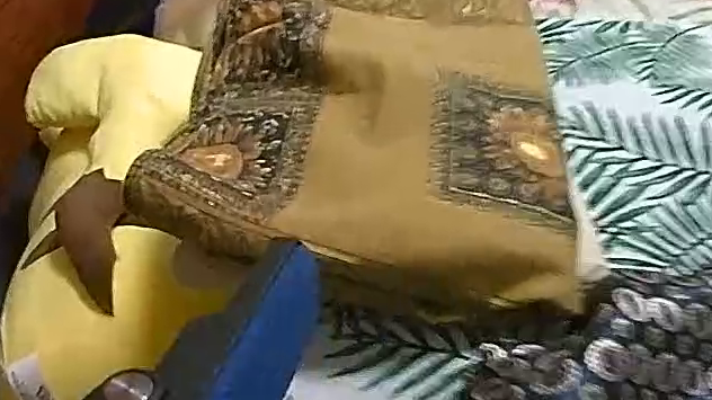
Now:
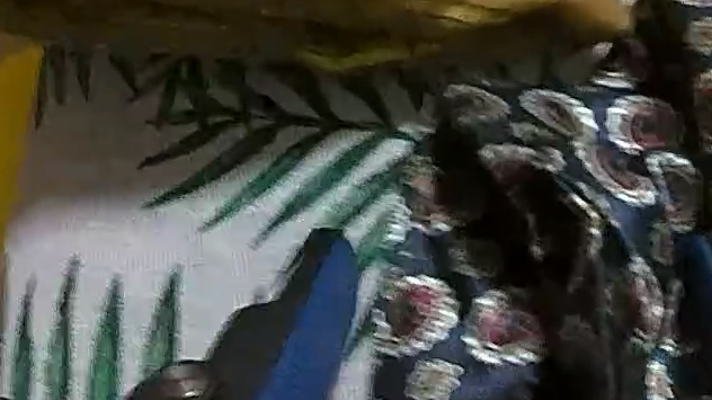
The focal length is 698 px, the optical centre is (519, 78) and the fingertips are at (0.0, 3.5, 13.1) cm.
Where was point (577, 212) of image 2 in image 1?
out of view
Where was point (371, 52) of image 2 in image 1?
[449, 315]
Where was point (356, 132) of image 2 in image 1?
[439, 353]
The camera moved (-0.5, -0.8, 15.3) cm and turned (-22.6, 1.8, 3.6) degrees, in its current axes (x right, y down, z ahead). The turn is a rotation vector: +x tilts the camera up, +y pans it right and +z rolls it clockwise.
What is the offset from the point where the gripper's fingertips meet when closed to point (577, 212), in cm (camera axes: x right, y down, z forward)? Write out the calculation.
In image 1: out of view, so can't triangulate
Estimated depth ≈ 12.2 cm
Right of the camera = (x − centre x) × depth ÷ focal length = (577 − 519) × 12.2 ÷ 698 = 1.0 cm
Down from the camera = (y − centre y) × depth ÷ focal length = (212 − 78) × 12.2 ÷ 698 = 2.3 cm
From the fingertips = (right, down, depth) − fingertips = (1.0, 2.3, 12.2) − (0.0, 3.5, 13.1) = (1.0, -1.2, -0.9) cm
If I closed now, would that point be between the fingertips? maybe
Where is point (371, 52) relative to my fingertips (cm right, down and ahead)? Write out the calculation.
In image 1: (449, 315)
Lens distortion: too large to triangulate
Estimated depth ≈ 14.0 cm
Right of the camera = (x − centre x) × depth ÷ focal length = (371 − 519) × 14.0 ÷ 698 = -3.0 cm
Down from the camera = (y − centre y) × depth ÷ focal length = (52 − 78) × 14.0 ÷ 698 = -0.5 cm
From the fingertips = (right, down, depth) − fingertips = (-3.0, -0.5, 14.0) − (0.0, 3.5, 13.1) = (-3.0, -4.0, 0.9) cm
If I closed now, would that point be between the fingertips? no
